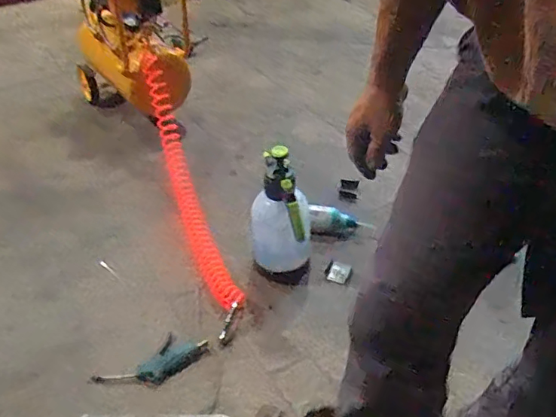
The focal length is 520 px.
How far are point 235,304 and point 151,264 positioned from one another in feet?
0.973

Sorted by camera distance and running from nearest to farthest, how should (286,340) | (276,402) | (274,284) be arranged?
(276,402)
(286,340)
(274,284)

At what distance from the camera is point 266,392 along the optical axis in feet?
3.364

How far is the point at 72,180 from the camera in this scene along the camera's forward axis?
1.751 meters

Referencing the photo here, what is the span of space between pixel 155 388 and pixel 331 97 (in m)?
1.547

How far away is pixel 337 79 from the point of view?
2349 mm

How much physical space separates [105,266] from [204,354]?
0.390 m

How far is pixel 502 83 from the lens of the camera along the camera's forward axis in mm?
489

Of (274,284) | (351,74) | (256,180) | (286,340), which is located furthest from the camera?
(351,74)

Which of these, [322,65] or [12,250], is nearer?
[12,250]

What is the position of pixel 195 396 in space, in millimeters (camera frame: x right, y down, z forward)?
(-164, 373, 1029)

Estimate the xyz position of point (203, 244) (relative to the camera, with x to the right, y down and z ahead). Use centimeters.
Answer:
(-18.7, 8.9, 129.2)

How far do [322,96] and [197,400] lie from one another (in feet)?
5.082

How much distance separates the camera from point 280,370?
41.96 inches

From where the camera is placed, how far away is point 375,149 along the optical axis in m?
0.649

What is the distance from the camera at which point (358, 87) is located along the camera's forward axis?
89.27 inches

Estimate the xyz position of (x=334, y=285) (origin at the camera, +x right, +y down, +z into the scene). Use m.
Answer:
(0.134, 0.185, 1.240)

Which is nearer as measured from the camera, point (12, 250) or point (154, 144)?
point (12, 250)

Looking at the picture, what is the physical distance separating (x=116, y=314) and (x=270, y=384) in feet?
1.389

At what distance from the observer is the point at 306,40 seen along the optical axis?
240.3 centimetres

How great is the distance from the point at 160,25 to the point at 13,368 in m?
1.116

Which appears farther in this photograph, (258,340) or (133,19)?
(133,19)

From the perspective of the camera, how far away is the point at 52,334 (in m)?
1.116
